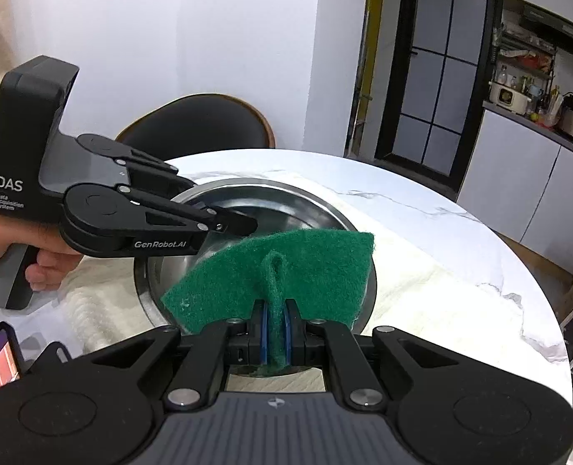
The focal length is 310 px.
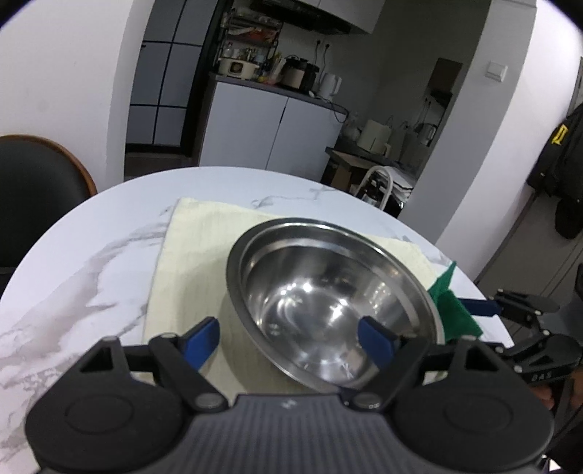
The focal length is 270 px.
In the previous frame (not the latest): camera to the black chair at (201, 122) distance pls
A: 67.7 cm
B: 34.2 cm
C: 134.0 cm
A: 67.7 cm

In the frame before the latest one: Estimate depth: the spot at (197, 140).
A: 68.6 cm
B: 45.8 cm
A: 68.6 cm

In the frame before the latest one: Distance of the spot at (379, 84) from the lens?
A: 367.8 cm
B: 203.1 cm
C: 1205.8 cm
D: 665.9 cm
B: 203.1 cm

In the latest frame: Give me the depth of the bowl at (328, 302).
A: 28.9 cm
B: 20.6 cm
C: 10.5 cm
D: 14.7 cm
B: 20.6 cm

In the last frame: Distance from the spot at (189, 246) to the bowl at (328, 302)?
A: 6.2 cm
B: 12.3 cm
B: 12.3 cm

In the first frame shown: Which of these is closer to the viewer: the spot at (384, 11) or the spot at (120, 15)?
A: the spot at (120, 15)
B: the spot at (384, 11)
A: the spot at (120, 15)

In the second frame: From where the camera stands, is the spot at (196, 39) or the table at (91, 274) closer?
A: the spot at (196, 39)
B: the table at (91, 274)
B: the table at (91, 274)

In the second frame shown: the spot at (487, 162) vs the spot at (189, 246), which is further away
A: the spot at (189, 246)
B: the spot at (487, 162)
B: the spot at (487, 162)

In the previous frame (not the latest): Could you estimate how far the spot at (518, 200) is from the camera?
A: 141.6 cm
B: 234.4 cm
A: 141.6 cm

